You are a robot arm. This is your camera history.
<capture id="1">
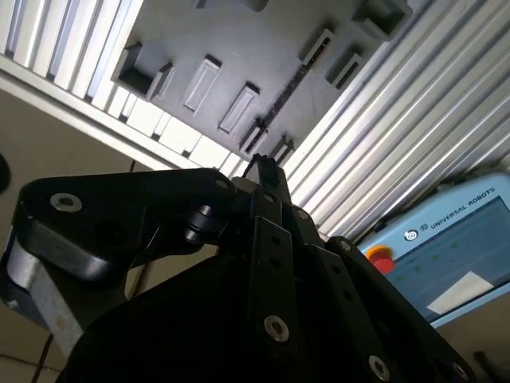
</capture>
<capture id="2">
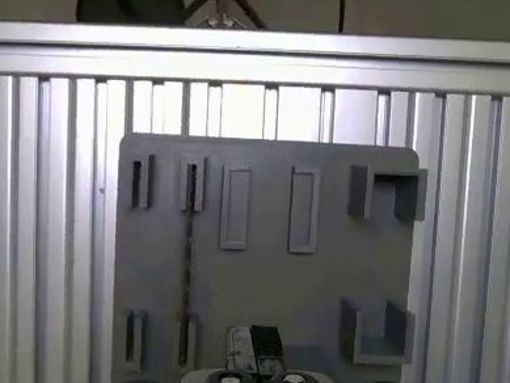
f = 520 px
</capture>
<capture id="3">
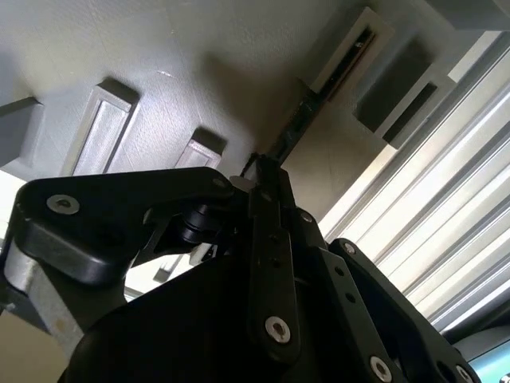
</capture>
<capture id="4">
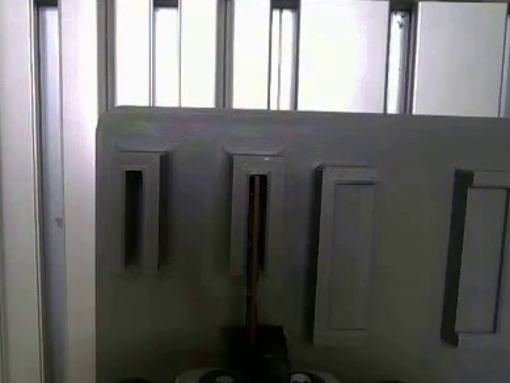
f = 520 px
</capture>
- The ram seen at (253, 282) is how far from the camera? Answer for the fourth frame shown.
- Looks like 16.3 cm.
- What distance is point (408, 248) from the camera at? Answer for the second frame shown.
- I'd say 37.0 cm.
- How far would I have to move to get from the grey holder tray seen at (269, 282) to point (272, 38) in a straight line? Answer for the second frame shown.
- Best guess: 16.8 cm.
